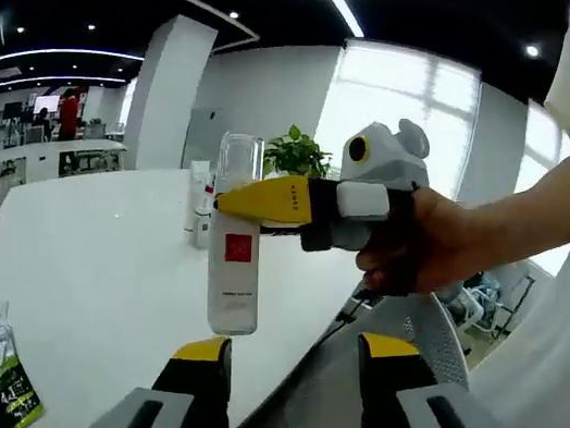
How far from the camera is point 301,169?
3.745ft

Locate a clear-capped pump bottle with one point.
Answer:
[235,235]

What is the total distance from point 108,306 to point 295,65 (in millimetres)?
3192

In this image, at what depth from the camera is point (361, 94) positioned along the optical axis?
2306 millimetres

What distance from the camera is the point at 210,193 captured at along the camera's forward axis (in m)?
0.493

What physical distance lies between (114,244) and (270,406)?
426mm

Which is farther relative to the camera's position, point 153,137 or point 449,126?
point 153,137

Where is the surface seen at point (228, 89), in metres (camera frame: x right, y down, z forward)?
(-0.869, -1.929, 3.117)

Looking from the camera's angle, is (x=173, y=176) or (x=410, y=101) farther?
(x=410, y=101)

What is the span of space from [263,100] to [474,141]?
264.8 centimetres

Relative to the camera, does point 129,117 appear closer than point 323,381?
No

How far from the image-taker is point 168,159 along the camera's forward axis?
9.071 ft

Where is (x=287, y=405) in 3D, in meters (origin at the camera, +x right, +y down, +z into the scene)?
(0.001, 0.218, 0.196)

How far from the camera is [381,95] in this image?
220.0 centimetres

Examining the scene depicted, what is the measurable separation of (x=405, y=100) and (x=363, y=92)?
1.606 ft

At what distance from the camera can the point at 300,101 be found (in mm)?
2640

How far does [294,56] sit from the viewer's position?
259.7cm

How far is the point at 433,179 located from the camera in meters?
2.052
